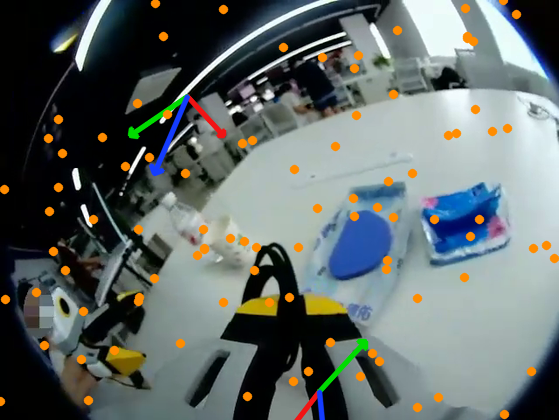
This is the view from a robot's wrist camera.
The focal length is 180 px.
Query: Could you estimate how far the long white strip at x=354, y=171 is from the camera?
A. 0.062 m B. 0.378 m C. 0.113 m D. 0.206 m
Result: B. 0.378 m
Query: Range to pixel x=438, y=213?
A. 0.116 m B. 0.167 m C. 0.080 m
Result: B. 0.167 m
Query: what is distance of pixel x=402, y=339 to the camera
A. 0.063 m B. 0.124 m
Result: B. 0.124 m
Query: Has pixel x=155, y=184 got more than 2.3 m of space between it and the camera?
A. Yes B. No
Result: A. Yes
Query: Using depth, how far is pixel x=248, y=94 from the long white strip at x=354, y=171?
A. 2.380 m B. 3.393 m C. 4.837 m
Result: B. 3.393 m
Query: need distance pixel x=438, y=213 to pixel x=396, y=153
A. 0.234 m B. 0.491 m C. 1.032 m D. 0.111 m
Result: A. 0.234 m
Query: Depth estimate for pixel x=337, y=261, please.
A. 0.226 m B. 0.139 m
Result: A. 0.226 m
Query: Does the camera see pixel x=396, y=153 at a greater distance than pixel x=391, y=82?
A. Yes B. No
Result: B. No
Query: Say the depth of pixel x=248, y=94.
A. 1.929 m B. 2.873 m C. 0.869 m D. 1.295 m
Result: B. 2.873 m
